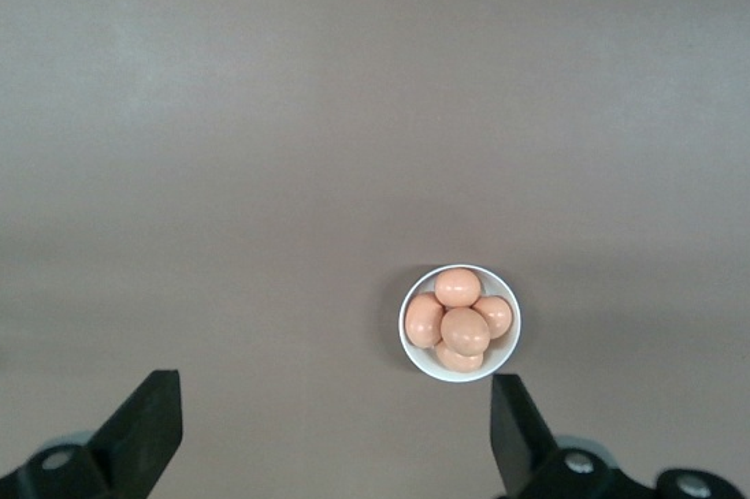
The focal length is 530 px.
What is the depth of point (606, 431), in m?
0.573
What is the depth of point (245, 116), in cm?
53.9
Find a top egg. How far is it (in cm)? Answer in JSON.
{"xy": [459, 286], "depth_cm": 51.3}
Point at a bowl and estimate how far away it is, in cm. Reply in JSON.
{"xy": [501, 347], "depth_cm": 52.5}
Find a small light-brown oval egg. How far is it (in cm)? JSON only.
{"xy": [424, 312], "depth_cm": 52.0}
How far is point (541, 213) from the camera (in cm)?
54.9
